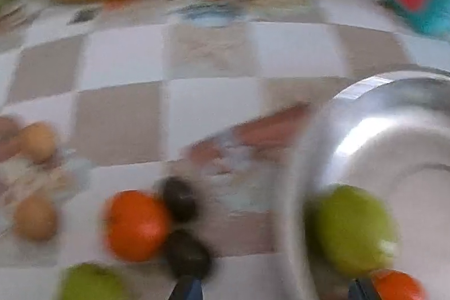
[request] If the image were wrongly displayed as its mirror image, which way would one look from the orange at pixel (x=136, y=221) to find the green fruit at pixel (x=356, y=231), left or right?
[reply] Left
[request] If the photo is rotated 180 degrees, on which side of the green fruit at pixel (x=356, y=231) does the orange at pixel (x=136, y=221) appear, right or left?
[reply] Right
